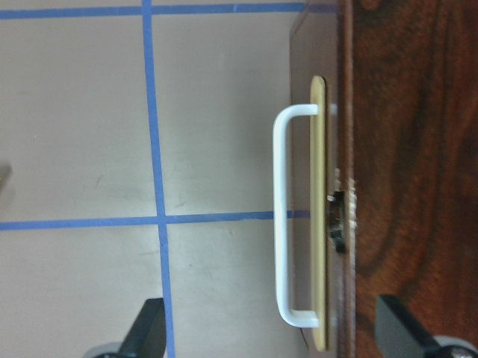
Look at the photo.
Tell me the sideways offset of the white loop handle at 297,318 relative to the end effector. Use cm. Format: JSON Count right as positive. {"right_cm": 3.3}
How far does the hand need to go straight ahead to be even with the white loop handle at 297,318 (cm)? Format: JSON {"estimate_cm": 11.8}
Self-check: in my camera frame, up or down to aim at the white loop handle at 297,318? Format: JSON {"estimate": "down"}
